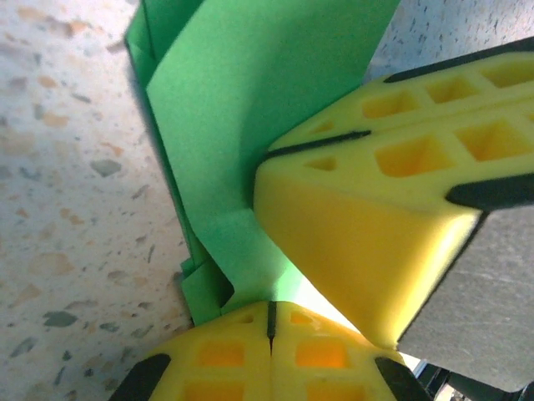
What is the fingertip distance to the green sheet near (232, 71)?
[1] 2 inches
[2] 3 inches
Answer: 2
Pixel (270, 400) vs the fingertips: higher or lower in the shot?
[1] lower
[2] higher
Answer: 1
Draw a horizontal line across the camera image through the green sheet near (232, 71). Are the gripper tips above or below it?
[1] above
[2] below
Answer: 2
